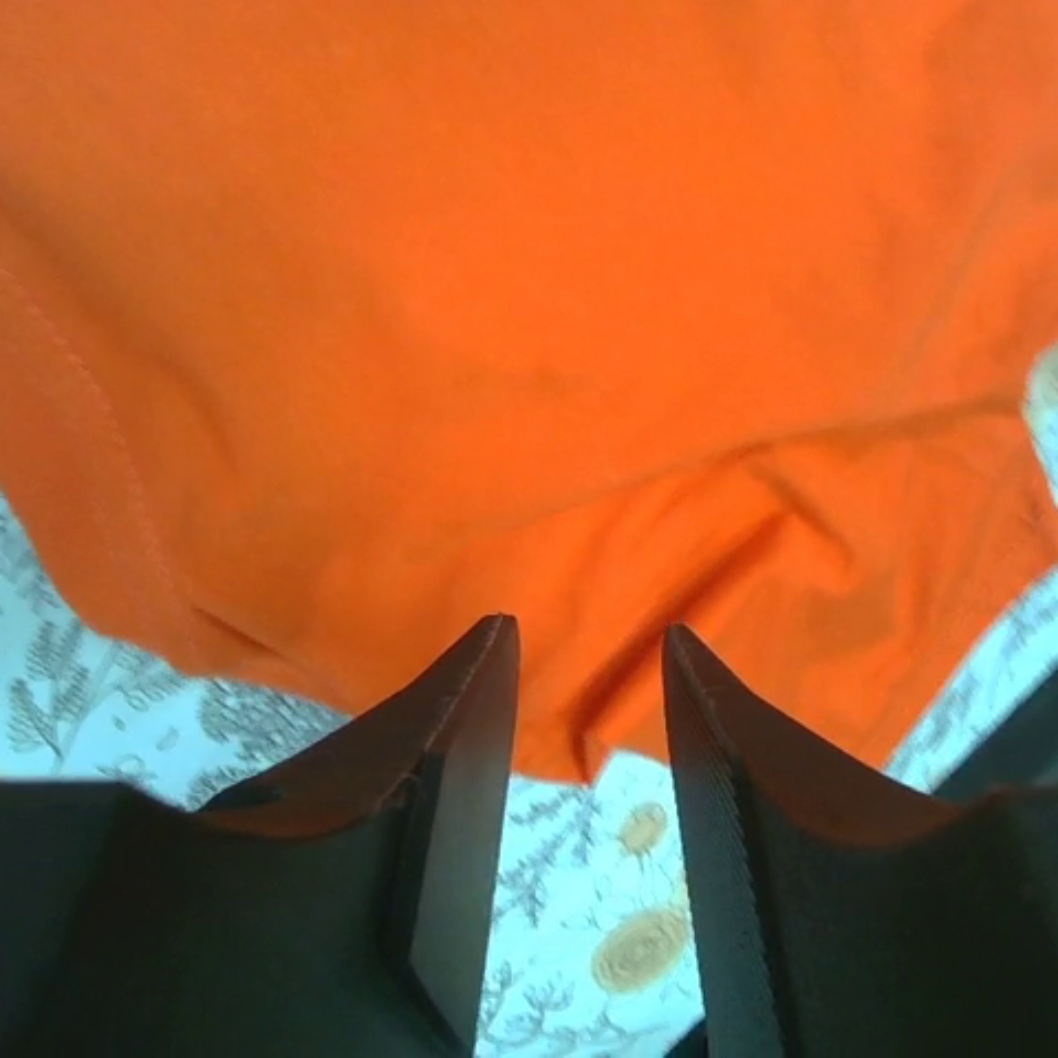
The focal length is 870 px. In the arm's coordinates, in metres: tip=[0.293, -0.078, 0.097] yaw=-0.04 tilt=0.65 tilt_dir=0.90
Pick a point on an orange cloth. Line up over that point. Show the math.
Orange cloth: pixel (351, 329)
Going straight down, the gripper lands at: (462, 510)
Error right in the picture ≈ -0.023 m
Error up in the picture ≈ 0.045 m
Picture right, in the arm's axes = (cos(yaw), sin(yaw)) = (cos(-0.04), sin(-0.04)) = (0.999, -0.040)
Picture up, in the arm's axes = (-sin(yaw), cos(yaw)) = (0.040, 0.999)
Move = error right * picture right + error up * picture up = -0.023 * (0.999, -0.040) + 0.045 * (0.040, 0.999) = (-0.021, 0.046) m
Goal = tip + move = (0.293, -0.078) + (-0.021, 0.046) = (0.272, -0.032) m
Length of the move = sqrt((-0.021)^2 + 0.046^2) = 0.051 m
Lined up before the move (within 0.02 m)? 0.051 >= 0.02, so no
